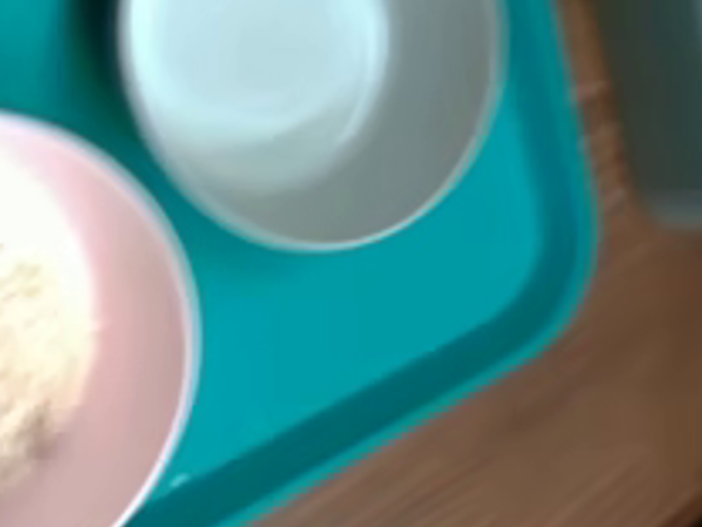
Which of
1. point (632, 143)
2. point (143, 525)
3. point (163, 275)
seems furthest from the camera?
point (632, 143)

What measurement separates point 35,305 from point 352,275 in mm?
110

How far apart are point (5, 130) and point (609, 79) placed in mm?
245

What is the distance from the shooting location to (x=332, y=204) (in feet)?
1.121

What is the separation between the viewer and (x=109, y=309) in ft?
1.003

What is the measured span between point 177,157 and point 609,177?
187 millimetres

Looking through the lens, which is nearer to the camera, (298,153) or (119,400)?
(119,400)

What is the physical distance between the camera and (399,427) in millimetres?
380

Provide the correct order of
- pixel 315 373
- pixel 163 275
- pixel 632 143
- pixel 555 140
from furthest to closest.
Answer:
1. pixel 632 143
2. pixel 555 140
3. pixel 315 373
4. pixel 163 275

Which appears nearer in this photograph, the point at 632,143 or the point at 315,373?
the point at 315,373

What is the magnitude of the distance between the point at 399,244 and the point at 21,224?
133 millimetres

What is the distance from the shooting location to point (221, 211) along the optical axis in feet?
0.996

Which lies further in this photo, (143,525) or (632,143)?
(632,143)

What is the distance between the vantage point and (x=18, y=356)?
30.6cm

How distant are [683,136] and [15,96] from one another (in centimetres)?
24.1

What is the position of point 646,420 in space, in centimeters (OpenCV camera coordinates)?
(12.4, 6.6, 45.6)

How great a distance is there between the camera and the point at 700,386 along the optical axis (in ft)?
1.549

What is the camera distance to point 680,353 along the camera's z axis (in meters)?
0.464

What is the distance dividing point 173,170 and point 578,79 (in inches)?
7.04

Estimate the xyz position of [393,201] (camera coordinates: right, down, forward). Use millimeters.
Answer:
(14, -20, 339)

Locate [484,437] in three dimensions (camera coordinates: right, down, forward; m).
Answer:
(0.051, 0.064, 0.414)

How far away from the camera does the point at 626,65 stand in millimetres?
420

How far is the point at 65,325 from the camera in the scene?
30.8 cm
